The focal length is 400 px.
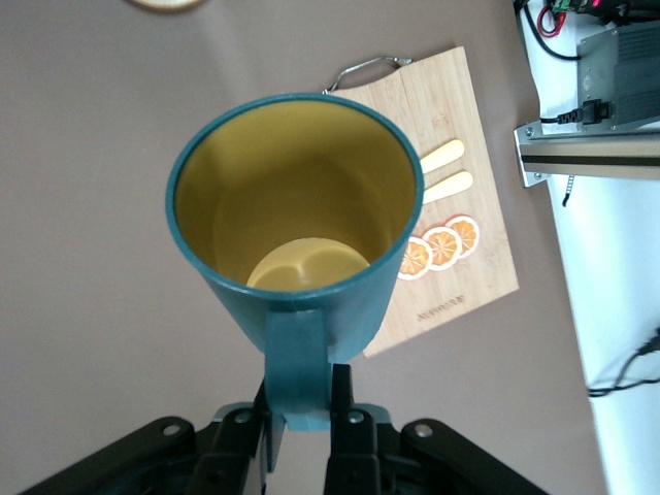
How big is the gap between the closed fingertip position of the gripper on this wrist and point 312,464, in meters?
0.47

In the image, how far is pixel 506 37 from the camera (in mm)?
489

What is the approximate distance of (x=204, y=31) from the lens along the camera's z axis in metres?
0.42

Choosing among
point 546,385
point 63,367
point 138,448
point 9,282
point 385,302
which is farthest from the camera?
point 546,385

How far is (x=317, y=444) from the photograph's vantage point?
565 mm

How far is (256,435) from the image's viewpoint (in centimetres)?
11.1

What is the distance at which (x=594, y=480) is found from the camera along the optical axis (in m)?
0.71

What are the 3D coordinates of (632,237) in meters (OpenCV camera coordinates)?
(0.459, -0.022, 0.608)

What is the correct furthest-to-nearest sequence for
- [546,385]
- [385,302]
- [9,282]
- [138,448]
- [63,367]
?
[546,385] > [63,367] > [9,282] > [385,302] > [138,448]

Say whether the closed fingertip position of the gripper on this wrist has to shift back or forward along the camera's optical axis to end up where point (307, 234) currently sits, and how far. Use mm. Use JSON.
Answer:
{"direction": "forward", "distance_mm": 40}

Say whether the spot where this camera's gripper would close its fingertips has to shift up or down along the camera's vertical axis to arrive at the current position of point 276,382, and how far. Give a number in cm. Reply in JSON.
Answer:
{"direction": "up", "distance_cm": 2.7}

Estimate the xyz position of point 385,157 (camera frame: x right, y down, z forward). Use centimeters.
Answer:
(1.9, -3.4, 14.3)

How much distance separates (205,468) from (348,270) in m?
0.12

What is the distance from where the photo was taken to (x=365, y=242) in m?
0.19

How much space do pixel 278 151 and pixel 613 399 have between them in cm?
77.6

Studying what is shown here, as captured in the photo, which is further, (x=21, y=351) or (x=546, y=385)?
(x=546, y=385)

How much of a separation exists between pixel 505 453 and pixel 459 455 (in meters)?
0.66

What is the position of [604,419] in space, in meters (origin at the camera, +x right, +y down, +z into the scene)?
(0.467, 0.288, 0.681)

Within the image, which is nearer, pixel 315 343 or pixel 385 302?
pixel 315 343

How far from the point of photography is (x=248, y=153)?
0.15 m

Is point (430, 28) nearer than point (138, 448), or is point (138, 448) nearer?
point (138, 448)

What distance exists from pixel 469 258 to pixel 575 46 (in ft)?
1.02

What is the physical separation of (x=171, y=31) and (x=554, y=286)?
1.958 ft

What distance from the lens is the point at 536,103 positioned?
1.686 ft

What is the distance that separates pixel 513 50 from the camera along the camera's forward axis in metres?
0.49

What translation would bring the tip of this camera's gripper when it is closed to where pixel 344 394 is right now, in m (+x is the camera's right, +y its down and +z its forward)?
(0.014, -0.014, -0.030)

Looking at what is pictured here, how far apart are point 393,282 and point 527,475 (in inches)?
28.37
